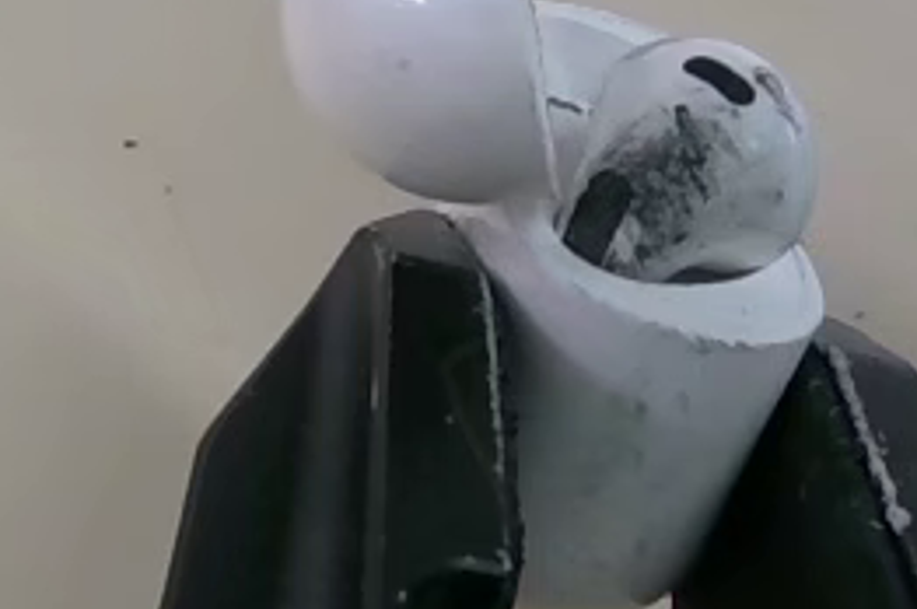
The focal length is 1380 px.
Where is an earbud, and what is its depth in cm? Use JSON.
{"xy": [698, 166], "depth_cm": 7.4}
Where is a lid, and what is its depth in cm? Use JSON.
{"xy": [411, 36], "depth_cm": 6.7}
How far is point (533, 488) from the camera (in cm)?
7.6
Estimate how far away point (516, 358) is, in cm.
7.4
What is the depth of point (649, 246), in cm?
7.4
